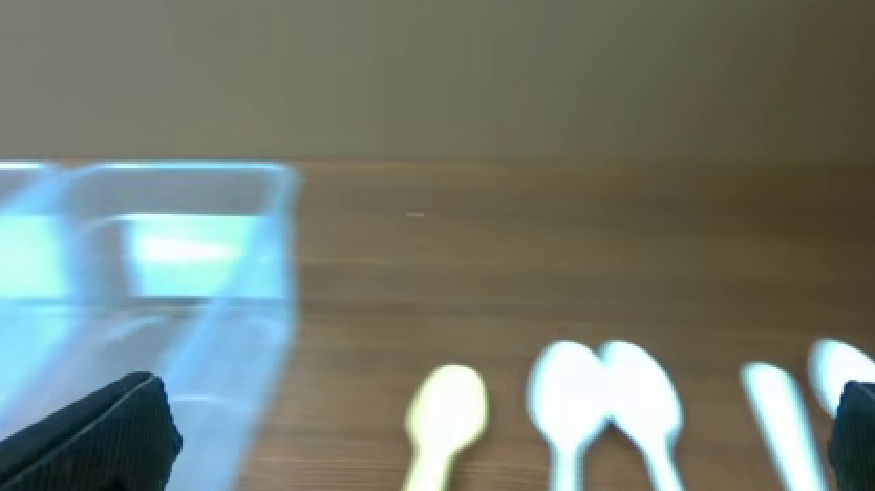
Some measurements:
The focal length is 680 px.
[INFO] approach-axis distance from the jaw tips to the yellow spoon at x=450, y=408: 19.2 cm
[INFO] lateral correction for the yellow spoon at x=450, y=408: 2.8 cm to the left
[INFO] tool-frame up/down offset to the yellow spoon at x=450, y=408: 18.9 cm down
